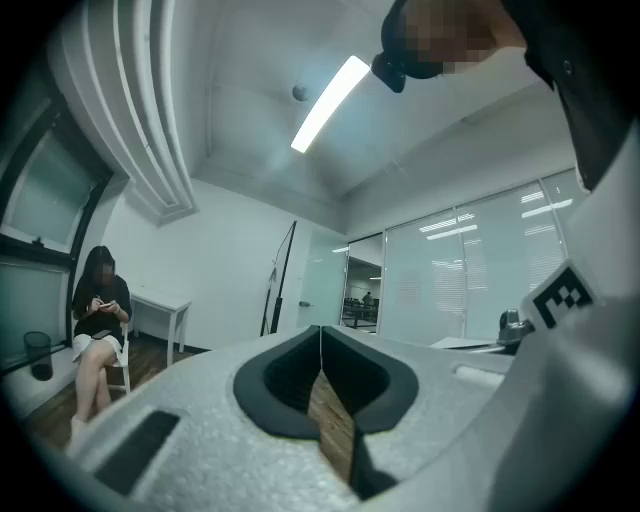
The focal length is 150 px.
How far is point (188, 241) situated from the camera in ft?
5.888

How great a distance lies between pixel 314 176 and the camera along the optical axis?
298.7 cm

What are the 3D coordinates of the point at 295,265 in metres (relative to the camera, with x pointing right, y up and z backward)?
(-0.427, -0.203, -2.559)

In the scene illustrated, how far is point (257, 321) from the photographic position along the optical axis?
212.6 cm

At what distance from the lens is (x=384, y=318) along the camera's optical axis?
2019mm

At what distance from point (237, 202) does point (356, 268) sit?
2.619m

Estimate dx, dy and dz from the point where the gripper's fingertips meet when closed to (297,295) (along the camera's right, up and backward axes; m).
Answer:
(-0.395, -0.655, -2.372)

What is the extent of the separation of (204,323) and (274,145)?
3068 mm

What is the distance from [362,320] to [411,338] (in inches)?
44.81

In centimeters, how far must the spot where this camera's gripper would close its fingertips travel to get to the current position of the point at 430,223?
234.6

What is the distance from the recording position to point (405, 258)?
2.026 m

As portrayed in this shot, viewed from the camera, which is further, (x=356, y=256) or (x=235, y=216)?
(x=356, y=256)

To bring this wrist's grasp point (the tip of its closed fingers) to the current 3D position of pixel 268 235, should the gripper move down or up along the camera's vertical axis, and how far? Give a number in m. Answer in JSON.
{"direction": "up", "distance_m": 0.358}

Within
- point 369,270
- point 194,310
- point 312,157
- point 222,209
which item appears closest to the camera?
point 194,310

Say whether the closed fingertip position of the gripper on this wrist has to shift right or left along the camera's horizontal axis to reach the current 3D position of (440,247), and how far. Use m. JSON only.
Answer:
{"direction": "right", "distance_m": 1.534}

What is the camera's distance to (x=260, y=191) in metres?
2.524

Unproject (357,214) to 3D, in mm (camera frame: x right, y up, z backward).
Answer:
(802, 850, -3156)

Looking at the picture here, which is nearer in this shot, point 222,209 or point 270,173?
point 222,209

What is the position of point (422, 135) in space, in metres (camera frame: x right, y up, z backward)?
(1.536, 1.783, -1.664)

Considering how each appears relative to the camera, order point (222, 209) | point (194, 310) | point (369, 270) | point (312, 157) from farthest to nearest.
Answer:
1. point (369, 270)
2. point (312, 157)
3. point (222, 209)
4. point (194, 310)

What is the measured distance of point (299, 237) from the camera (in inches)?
106.13

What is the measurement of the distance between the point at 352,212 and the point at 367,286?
1.654m

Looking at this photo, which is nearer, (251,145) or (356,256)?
(251,145)

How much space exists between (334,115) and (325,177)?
52.88 inches

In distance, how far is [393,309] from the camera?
6.416 feet

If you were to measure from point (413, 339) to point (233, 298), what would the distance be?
254.6cm

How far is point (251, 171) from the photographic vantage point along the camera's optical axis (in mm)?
2490
